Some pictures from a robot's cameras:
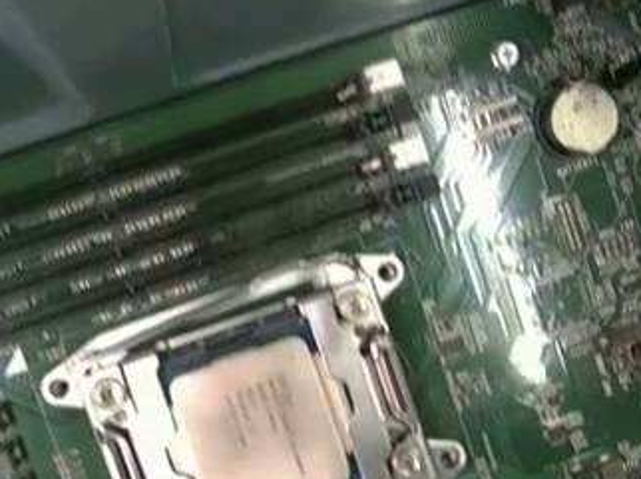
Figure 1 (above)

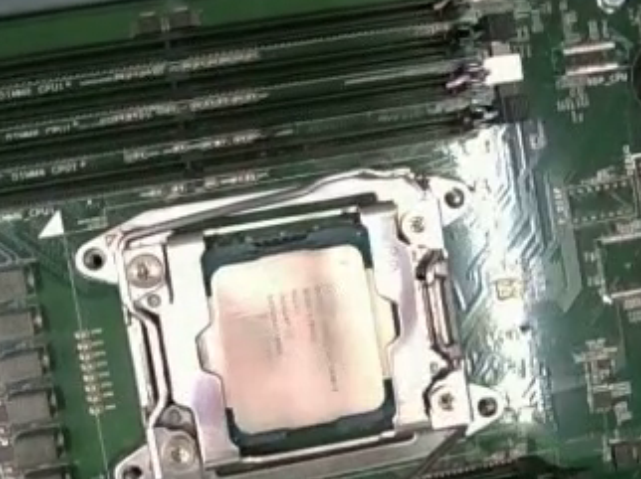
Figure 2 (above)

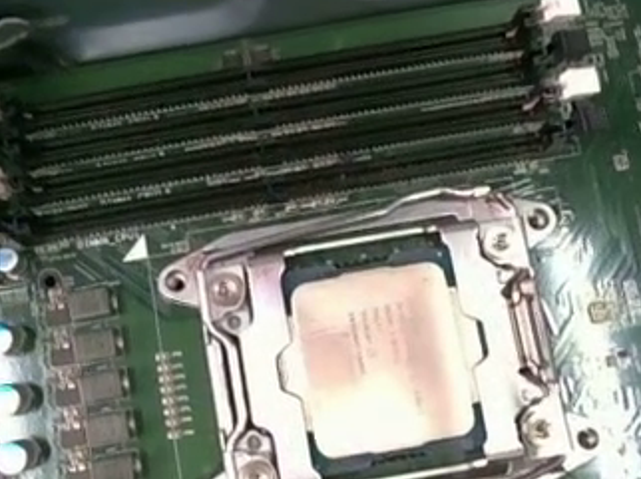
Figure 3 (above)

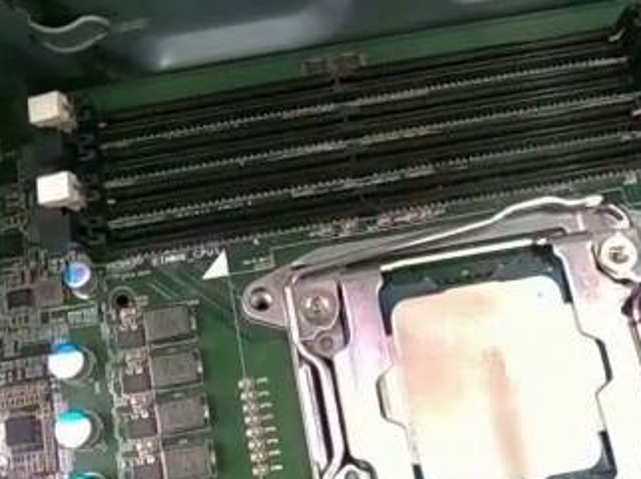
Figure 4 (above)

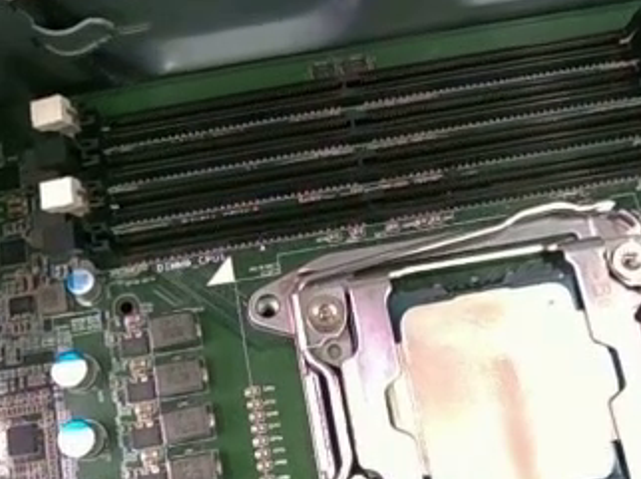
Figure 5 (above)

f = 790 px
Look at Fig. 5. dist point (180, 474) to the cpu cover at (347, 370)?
Roughly 1.6 inches
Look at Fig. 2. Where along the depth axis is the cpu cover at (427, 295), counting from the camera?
Roughly 8.0 inches
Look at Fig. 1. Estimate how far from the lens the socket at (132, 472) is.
Roughly 8.1 inches
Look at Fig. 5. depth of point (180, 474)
Roughly 6.5 inches
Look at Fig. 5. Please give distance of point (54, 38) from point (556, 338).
Roughly 5.1 inches
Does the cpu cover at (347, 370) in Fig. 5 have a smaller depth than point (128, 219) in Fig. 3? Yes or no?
Yes
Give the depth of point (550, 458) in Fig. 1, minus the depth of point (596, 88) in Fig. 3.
1.3 inches
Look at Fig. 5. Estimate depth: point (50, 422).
Roughly 6.8 inches
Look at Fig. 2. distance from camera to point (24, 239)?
Roughly 7.6 inches
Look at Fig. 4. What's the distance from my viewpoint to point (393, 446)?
Roughly 6.6 inches
